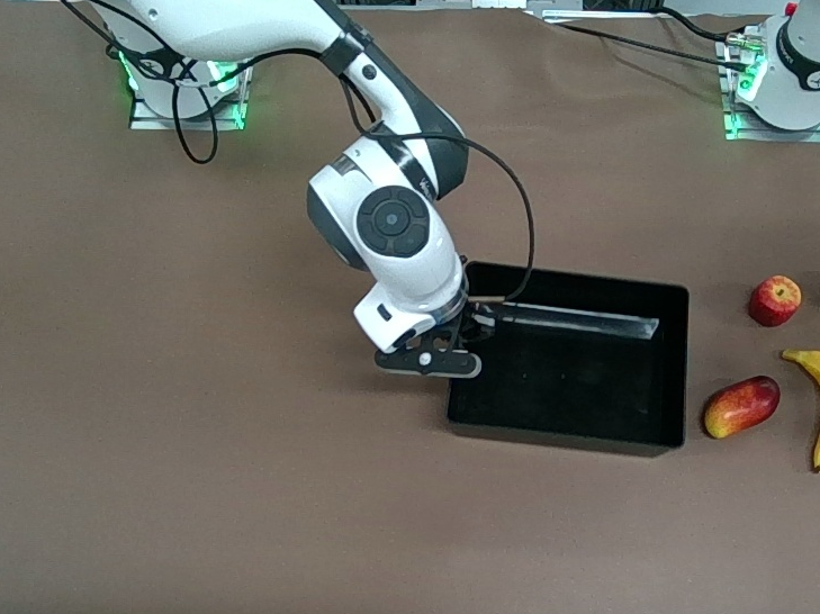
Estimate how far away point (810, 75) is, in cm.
116.0
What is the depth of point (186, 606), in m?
1.005
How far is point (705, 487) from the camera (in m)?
1.059
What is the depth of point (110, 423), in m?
1.088
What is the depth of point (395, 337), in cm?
80.3
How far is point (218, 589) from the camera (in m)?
1.013
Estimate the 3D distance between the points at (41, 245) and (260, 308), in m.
0.381
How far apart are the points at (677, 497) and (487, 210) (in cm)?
54.6
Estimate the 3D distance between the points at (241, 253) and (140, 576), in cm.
51.1
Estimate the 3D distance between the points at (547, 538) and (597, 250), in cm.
46.7
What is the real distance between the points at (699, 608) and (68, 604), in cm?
86.5
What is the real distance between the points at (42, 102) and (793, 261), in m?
1.302
